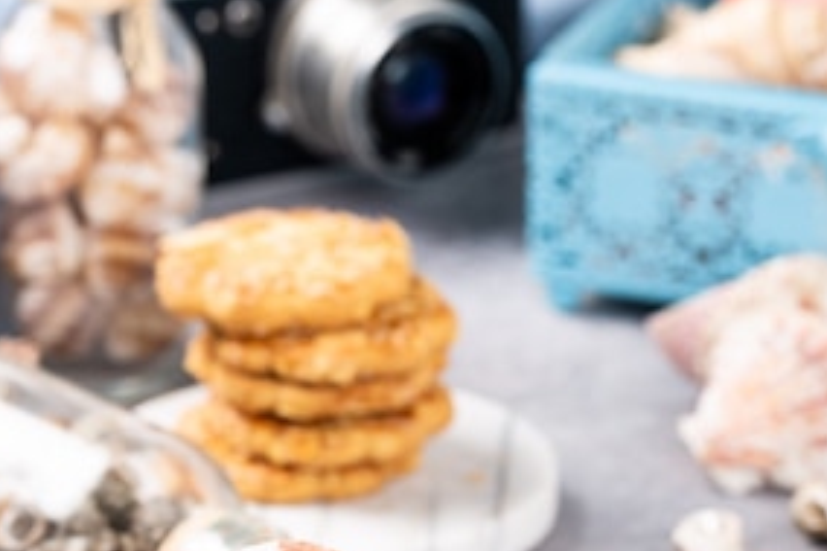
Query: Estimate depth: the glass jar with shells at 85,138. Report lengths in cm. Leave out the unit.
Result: 104.5
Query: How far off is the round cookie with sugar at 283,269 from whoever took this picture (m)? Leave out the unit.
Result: 0.961
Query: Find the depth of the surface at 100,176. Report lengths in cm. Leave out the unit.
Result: 104.7
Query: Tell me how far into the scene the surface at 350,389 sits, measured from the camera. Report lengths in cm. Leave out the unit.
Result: 97.3
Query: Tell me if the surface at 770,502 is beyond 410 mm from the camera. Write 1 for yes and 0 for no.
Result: 1
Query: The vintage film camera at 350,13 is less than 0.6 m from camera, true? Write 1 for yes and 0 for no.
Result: 0
